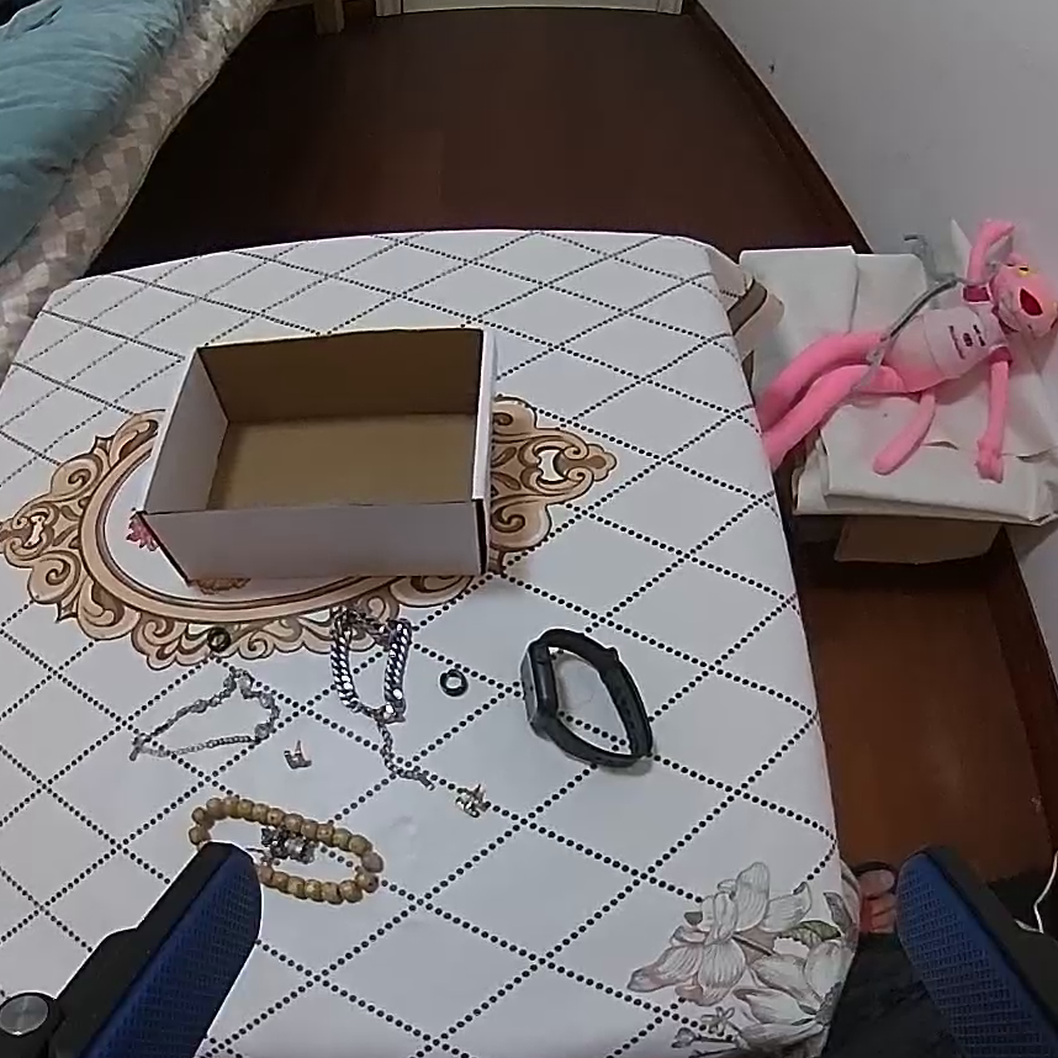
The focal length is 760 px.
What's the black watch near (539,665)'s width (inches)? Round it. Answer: 2 inches
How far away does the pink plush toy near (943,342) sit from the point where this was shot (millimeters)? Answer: 781 millimeters
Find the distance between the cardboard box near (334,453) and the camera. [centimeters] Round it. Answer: 44 centimeters
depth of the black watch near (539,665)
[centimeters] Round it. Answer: 36 centimeters
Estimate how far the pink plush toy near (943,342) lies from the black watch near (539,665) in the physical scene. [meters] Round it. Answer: 0.71 meters
